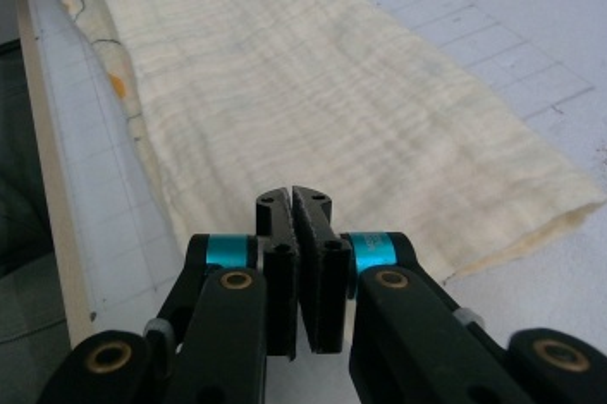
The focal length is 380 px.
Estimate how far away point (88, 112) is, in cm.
19.8
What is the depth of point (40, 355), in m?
0.220
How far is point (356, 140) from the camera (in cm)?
16.8
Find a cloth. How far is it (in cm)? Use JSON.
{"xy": [334, 104], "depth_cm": 18.0}
